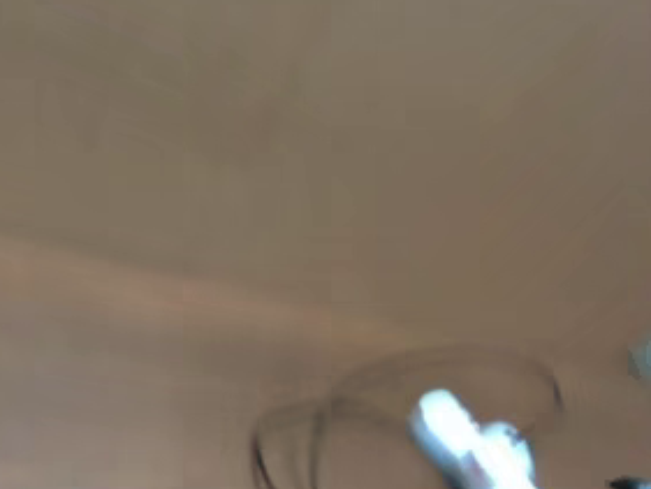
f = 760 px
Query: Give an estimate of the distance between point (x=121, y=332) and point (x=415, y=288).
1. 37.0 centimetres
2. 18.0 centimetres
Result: 1
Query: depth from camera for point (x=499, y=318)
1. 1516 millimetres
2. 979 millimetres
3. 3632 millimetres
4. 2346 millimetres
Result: 2
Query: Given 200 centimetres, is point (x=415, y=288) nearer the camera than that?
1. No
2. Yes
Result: 2
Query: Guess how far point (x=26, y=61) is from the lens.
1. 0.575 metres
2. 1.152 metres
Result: 1
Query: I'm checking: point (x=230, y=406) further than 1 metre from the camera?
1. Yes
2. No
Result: 2
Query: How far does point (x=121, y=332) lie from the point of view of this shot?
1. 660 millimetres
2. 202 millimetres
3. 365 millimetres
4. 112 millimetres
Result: 1
